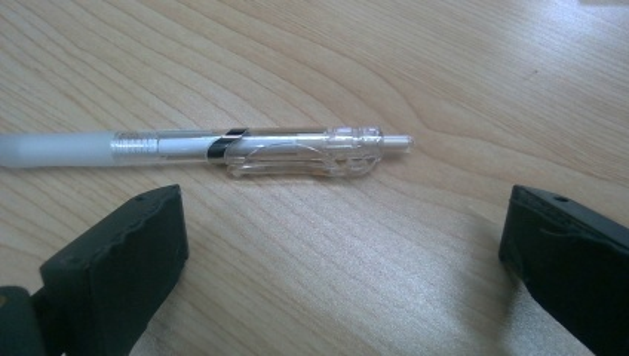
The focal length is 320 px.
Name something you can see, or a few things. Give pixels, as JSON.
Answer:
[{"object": "clear pen", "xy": [223, 149]}]

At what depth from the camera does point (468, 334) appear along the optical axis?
0.087 metres

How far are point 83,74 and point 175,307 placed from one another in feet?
0.338

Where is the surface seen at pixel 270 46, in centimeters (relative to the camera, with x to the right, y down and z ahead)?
(-1.8, -5.5, 13.6)

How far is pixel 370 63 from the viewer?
13.1 centimetres

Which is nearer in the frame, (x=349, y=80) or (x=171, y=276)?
(x=171, y=276)

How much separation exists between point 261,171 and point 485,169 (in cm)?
7.5

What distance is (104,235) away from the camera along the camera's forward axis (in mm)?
60

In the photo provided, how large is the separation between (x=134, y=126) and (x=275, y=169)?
0.057m

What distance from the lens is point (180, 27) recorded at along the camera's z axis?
14.1 centimetres

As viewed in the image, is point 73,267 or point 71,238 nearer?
point 73,267

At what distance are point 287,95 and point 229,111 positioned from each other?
0.023 m

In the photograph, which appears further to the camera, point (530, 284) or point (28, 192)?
point (28, 192)

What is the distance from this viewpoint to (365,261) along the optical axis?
0.096m

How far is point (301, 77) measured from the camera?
128 millimetres

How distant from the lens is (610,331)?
5.9 centimetres

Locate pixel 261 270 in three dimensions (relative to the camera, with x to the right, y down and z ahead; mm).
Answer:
(-15, 27, 94)

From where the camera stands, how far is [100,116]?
0.120m
